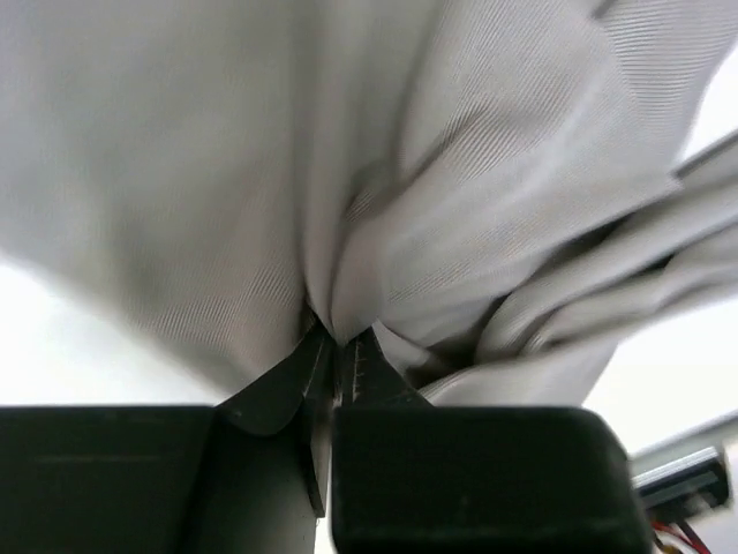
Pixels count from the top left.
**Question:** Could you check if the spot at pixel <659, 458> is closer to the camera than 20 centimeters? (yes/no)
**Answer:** No.

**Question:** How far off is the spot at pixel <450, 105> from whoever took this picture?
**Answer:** 11.2 centimeters.

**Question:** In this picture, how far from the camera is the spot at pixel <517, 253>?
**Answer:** 13.9 centimeters.

